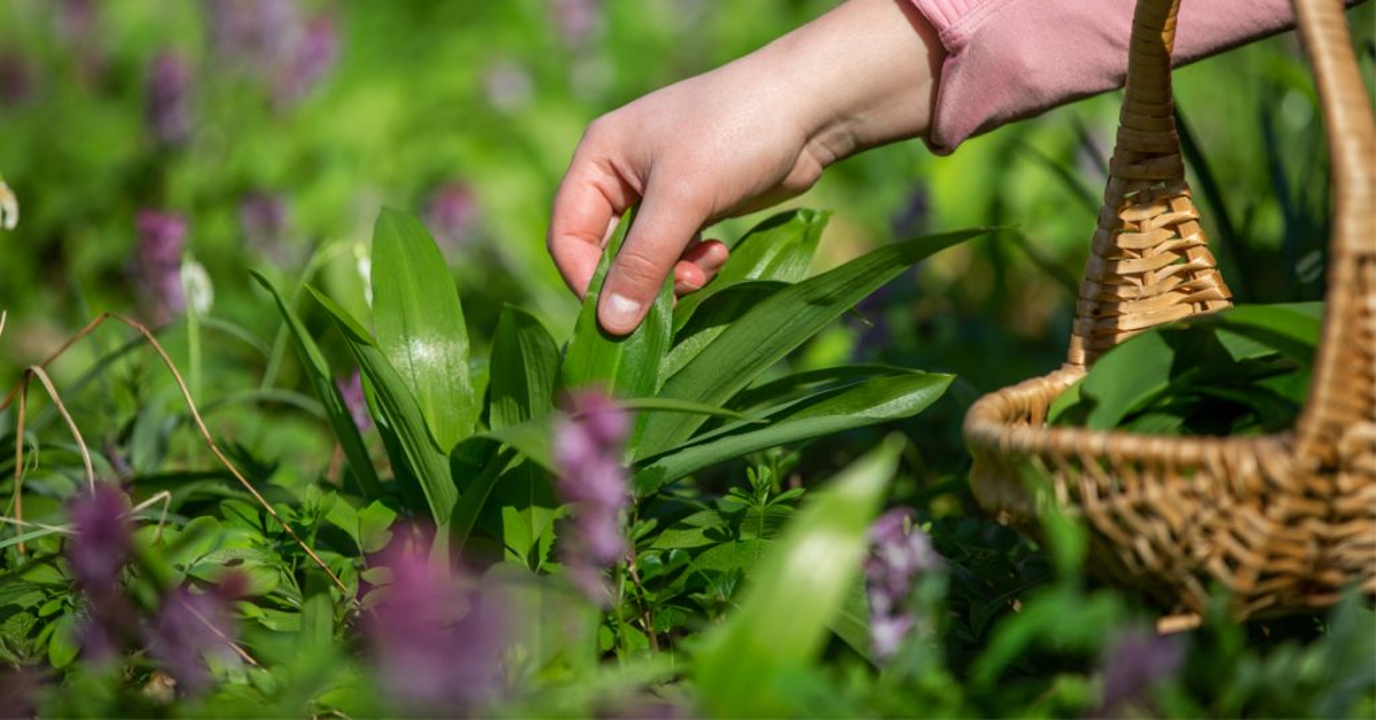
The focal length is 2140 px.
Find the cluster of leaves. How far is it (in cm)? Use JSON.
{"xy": [1203, 375], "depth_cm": 70.9}
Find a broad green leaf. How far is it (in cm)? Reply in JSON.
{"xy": [780, 333], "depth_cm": 81.6}
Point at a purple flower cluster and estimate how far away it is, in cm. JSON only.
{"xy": [593, 486], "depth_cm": 63.4}
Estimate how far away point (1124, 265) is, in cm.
76.9
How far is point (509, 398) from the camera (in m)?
0.820
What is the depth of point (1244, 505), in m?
0.633
